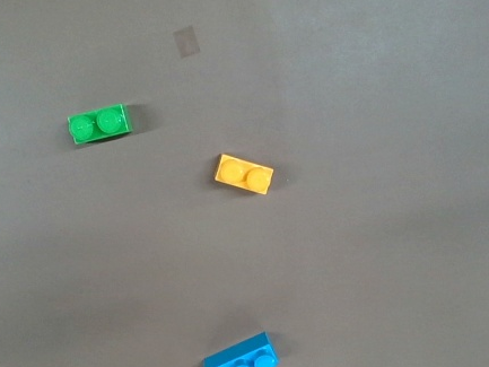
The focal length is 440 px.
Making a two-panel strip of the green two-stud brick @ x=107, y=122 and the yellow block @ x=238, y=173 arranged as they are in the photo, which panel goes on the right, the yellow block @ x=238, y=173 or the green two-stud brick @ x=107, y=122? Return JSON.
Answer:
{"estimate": "the yellow block"}
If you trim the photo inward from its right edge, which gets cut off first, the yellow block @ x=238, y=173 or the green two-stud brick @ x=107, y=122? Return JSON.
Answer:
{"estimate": "the yellow block"}
